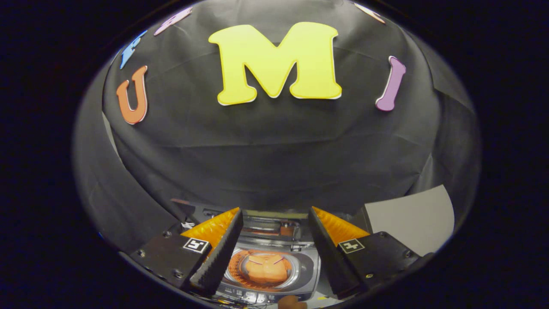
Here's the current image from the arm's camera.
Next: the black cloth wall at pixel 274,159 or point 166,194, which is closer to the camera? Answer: the black cloth wall at pixel 274,159
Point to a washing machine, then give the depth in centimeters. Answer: This image doesn't seem to have a washing machine in it.
